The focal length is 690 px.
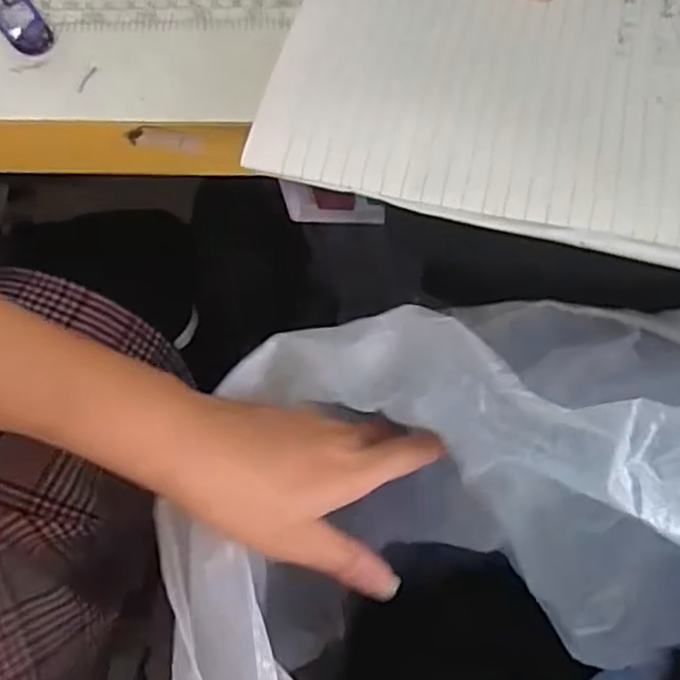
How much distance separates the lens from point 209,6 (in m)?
0.318

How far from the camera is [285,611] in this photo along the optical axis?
0.461m

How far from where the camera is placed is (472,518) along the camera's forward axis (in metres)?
0.418

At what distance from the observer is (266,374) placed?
348 mm

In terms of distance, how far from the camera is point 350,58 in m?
0.298

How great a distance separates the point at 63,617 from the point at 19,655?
2.8 centimetres

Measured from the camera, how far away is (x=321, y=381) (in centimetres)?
34.8

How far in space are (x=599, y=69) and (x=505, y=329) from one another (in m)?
0.144

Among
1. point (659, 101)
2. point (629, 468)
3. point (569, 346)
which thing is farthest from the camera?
point (569, 346)

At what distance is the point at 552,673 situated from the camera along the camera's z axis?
0.589 m

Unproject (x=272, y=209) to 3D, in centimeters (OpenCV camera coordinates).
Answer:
(-4.9, -9.6, 50.5)

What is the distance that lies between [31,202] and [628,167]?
1.288 ft

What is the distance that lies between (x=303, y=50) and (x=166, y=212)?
233mm

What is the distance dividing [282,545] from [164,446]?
0.069 meters

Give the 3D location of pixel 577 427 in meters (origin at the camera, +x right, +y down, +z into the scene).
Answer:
(0.108, 0.040, 0.305)

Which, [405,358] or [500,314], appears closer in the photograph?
[405,358]

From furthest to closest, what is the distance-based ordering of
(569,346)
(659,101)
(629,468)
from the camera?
(569,346) → (629,468) → (659,101)

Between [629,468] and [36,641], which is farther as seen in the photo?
[36,641]

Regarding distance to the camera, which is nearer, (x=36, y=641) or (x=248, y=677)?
(x=248, y=677)

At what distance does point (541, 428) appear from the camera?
309 millimetres

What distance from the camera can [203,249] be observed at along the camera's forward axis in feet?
1.748

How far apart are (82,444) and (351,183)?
0.478ft

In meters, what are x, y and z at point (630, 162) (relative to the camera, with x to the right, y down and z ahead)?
(0.117, -0.071, 0.268)
